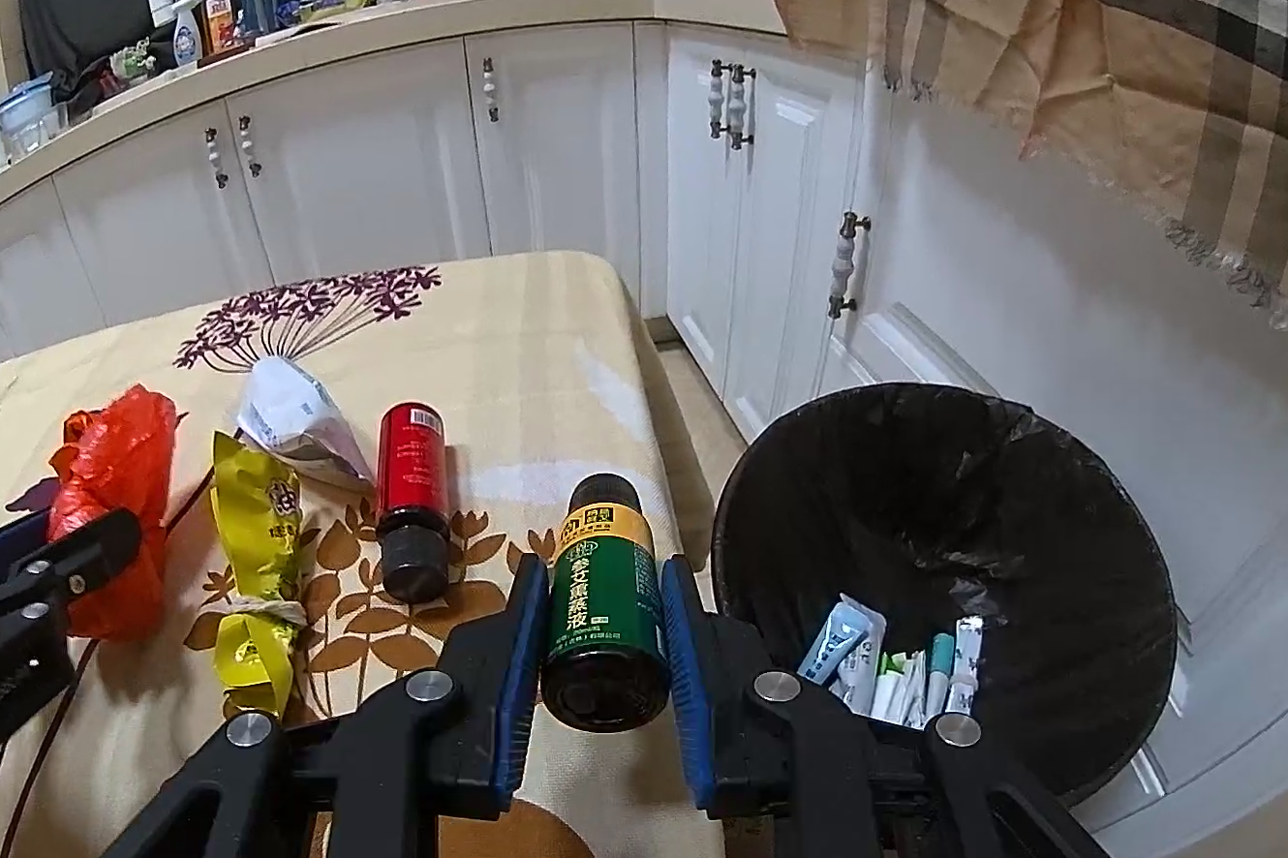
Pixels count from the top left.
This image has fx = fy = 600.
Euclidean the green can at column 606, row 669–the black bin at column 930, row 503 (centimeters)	36
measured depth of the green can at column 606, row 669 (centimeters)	10
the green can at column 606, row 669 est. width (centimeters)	2
